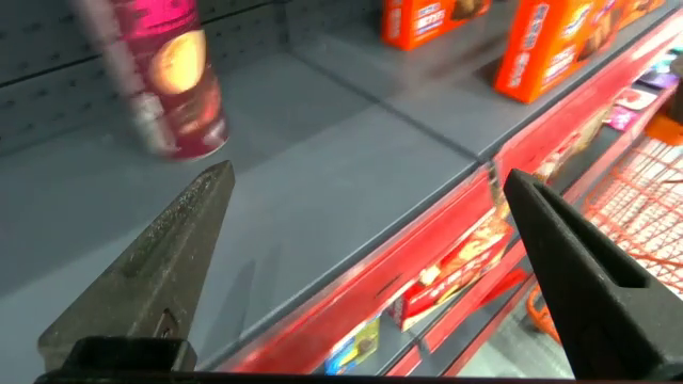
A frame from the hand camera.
How far back from the lens is the point at (385, 322) (millimetres)? No need to be exact. Leave out the unit.
Answer: 592
The point at (424, 164) and the point at (142, 211): distance (millimetres)? No need to be exact. Leave out the unit.
Answer: 219
Of the two, the point at (57, 361) and the point at (424, 164), which is closest to the camera?
Answer: point at (57, 361)
